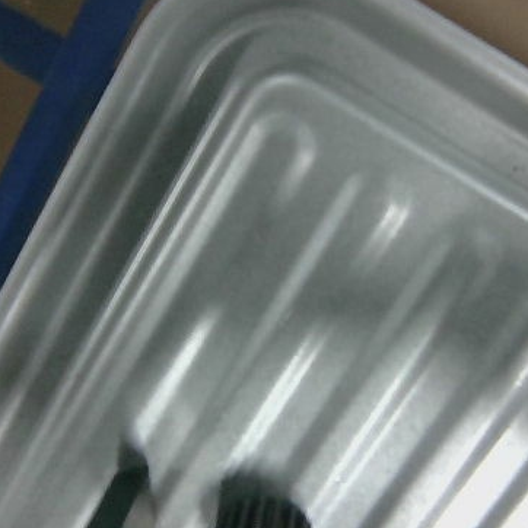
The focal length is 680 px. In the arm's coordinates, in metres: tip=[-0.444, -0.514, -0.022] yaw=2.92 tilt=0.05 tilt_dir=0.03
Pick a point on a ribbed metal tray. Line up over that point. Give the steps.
Ribbed metal tray: pixel (344, 260)
Spot straight below the gripper: (353, 483)
Gap right in the picture ≈ 0.000 m
Gap up in the picture ≈ 0.056 m
Picture right, in the arm's axes = (cos(yaw), sin(yaw)) = (cos(2.92), sin(2.92)) = (-0.976, 0.220)
Picture up, in the arm's axes = (-sin(yaw), cos(yaw)) = (-0.220, -0.976)
Move = gap right × picture right + gap up × picture up = 0.000 × (-0.976, 0.220) + 0.056 × (-0.220, -0.976) = (-0.012, -0.055) m
New position = tip + move = (-0.444, -0.514) + (-0.012, -0.055) = (-0.456, -0.569) m
Distance to move = √((-0.012)² + (-0.055)²) = 0.056 m
Already lined up (within 0.02 m)? 0.056 ≥ 0.02, so no
